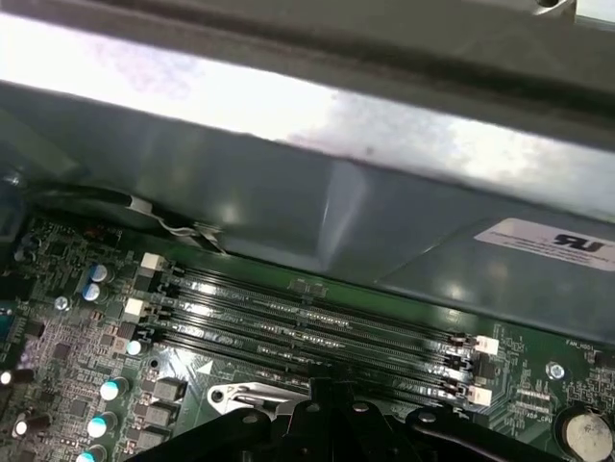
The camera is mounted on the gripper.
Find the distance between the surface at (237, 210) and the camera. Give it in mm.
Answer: about 127 mm
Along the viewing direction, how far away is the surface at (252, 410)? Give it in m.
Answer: about 0.110 m
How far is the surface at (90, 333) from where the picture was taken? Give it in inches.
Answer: about 6.9 in
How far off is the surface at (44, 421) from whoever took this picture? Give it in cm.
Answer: about 16.5 cm
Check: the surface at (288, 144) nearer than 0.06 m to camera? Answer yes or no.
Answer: yes
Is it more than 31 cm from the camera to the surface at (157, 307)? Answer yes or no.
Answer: no
